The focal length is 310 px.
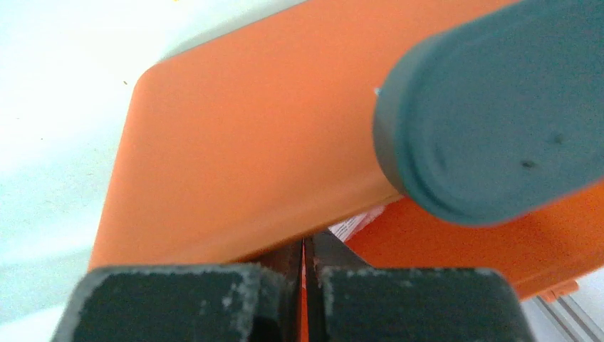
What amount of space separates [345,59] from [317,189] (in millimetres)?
51

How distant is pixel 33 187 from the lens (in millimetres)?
178

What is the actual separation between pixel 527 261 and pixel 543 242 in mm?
16

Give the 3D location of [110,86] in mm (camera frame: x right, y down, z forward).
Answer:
(-97, -43, 152)

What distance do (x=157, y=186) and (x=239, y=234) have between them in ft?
0.103

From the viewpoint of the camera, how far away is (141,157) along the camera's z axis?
93mm

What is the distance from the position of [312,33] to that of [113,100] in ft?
0.363

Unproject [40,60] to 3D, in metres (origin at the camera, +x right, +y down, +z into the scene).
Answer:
(-0.118, -0.050, 0.136)

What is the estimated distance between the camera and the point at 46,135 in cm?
16.0

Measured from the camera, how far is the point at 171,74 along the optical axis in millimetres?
126

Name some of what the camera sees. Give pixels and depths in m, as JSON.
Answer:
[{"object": "medicine kit", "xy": [236, 157], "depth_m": 0.082}]

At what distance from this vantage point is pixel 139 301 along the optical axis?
0.104ft

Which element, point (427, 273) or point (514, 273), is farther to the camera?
point (514, 273)

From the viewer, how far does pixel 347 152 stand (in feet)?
0.243

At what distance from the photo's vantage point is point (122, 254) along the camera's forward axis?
7.0 cm

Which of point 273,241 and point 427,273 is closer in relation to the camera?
point 427,273

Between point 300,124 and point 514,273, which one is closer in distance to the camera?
point 300,124

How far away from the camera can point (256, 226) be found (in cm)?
6.7
